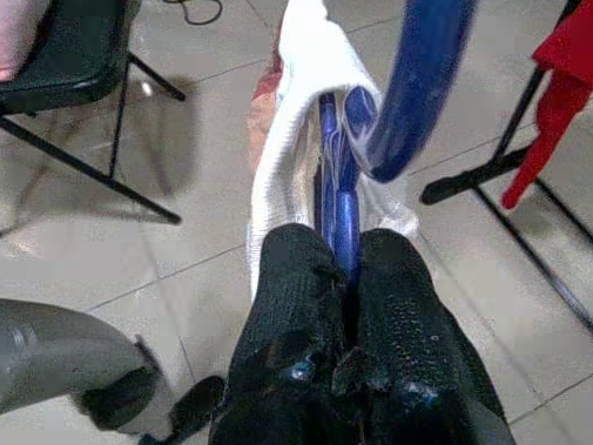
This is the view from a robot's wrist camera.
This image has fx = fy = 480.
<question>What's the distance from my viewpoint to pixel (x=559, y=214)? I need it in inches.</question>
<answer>39.6 inches.</answer>
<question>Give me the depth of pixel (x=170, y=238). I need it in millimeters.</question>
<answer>1050 millimeters.</answer>
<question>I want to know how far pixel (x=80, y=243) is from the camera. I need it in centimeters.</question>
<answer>105.6 centimeters.</answer>
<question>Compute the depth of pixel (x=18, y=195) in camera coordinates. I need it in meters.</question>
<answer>1.136 meters.</answer>
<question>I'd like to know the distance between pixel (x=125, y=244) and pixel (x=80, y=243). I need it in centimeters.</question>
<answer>10.0 centimeters.</answer>
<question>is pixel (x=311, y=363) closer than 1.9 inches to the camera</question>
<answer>Nope.</answer>
